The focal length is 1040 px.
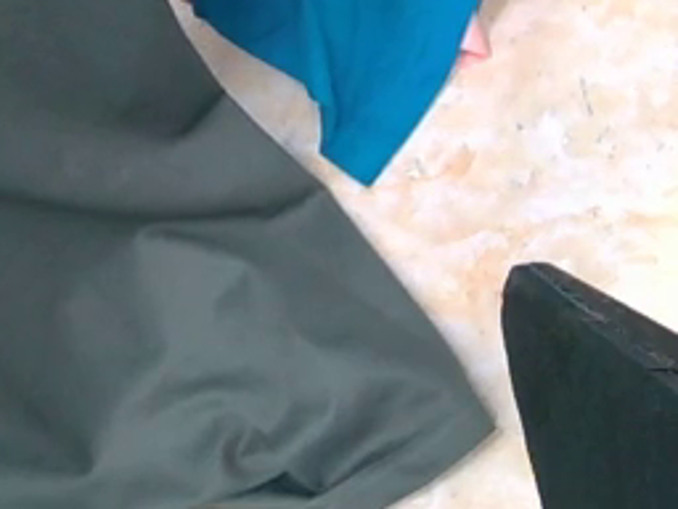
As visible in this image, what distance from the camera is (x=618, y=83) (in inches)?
22.83

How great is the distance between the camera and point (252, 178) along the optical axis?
1.809 ft

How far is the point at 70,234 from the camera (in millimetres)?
492

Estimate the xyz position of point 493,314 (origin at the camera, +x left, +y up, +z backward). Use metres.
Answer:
(-0.079, -0.030, -0.556)

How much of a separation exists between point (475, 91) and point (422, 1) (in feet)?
0.198

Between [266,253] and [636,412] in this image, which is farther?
[266,253]

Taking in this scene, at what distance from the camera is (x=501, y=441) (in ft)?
1.745

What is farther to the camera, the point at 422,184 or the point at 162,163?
the point at 422,184

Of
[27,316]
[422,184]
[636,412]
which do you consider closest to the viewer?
[636,412]

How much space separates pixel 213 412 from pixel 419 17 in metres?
0.252

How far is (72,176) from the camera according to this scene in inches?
18.66

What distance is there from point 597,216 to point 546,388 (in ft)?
1.432

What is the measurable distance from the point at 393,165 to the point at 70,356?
0.704ft

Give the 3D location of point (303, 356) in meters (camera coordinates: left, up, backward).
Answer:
(0.020, -0.052, -0.549)

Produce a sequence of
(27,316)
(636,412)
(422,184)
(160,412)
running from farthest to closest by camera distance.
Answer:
(422,184) > (160,412) > (27,316) > (636,412)

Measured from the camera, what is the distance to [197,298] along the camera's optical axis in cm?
53.6

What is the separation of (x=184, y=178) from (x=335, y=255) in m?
0.097

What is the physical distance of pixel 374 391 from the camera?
1.770ft

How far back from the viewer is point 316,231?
572 millimetres

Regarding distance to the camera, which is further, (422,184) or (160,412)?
(422,184)

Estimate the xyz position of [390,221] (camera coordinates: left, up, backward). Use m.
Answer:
(-0.028, 0.019, -0.591)

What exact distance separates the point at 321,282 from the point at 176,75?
13.9cm

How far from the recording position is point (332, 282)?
0.562 metres
